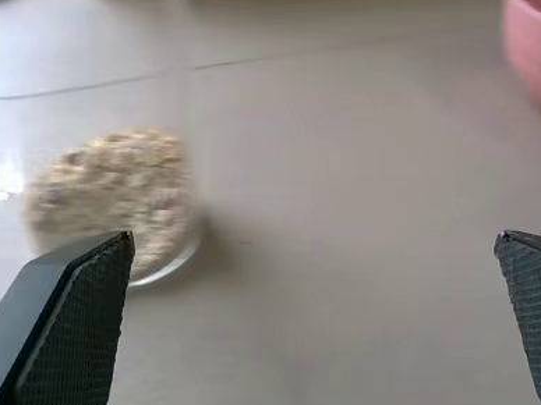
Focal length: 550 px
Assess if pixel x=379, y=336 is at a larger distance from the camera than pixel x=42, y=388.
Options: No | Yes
Yes
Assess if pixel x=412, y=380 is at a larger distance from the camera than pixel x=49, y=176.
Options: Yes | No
No
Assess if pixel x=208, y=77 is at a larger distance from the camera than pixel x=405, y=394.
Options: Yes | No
Yes
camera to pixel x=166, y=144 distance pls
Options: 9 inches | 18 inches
9 inches
